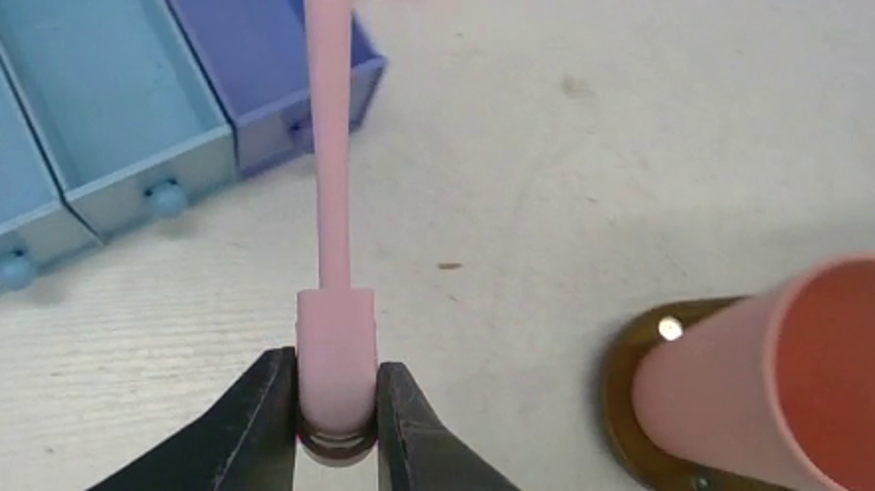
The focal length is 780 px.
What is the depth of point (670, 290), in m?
0.424
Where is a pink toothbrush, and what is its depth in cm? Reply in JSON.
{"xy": [337, 357], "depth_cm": 13.8}
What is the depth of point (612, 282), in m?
0.420
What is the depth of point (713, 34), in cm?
45.8
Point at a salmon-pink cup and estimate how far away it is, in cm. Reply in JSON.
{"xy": [844, 385], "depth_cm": 32.6}
